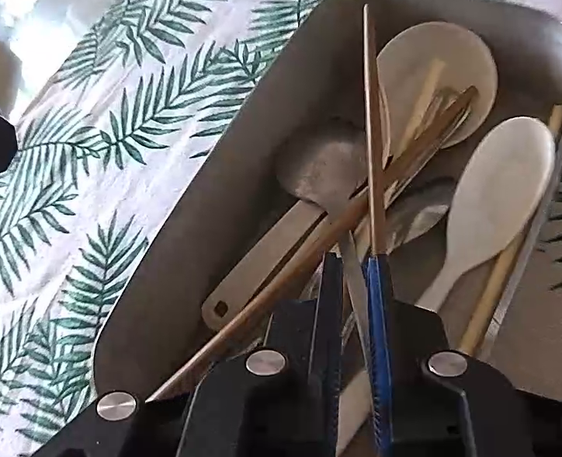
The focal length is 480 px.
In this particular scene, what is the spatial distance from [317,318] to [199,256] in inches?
4.09

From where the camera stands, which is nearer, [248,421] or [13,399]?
[248,421]

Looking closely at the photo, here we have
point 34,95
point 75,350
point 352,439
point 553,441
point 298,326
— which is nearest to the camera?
point 553,441

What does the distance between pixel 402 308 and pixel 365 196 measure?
9.1 cm

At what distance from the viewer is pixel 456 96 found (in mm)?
191

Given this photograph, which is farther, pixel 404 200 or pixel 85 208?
pixel 85 208

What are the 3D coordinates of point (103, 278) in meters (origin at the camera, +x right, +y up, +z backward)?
(-0.099, -0.030, -0.255)

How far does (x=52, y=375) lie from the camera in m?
0.243

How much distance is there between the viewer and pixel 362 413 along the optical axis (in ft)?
0.540

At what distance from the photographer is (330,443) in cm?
7.3

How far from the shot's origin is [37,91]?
38.8cm

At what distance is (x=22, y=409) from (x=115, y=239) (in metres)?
0.122

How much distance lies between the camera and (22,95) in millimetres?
399

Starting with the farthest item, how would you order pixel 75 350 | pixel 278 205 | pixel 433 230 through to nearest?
pixel 75 350 → pixel 278 205 → pixel 433 230

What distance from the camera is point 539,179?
0.161 meters

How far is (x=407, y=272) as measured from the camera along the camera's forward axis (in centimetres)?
18.5

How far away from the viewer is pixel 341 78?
0.715ft

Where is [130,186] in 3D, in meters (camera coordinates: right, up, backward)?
(-0.091, 0.023, -0.278)

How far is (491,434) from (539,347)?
11.3 cm

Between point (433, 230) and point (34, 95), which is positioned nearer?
point (433, 230)

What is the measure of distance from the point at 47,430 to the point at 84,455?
0.207 meters

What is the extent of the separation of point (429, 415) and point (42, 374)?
245 millimetres

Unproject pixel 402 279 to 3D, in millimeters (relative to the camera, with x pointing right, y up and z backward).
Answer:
(48, -21, -186)
